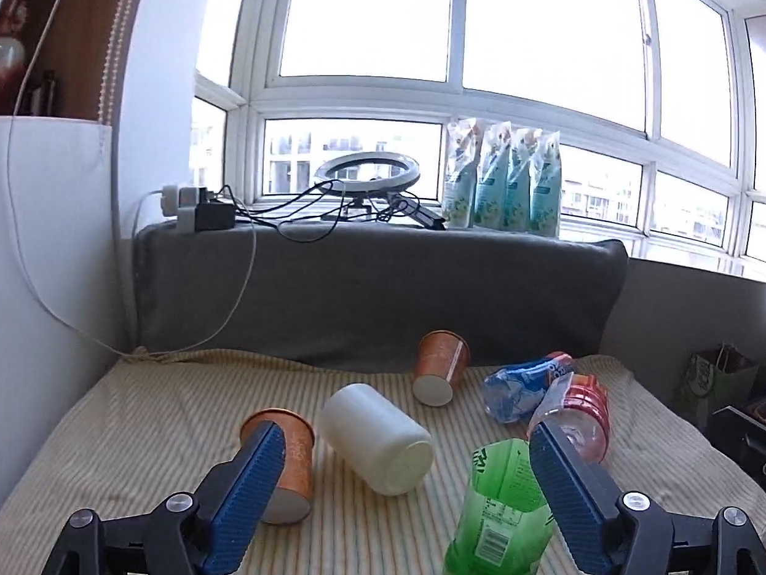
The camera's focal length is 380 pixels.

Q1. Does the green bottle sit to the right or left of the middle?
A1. Right

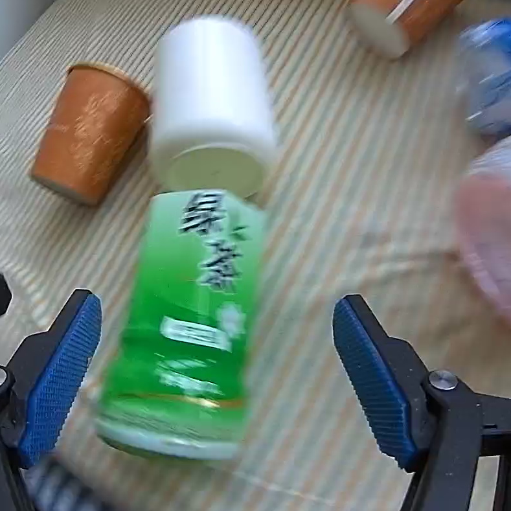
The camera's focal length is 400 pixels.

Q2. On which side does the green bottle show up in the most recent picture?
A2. Left

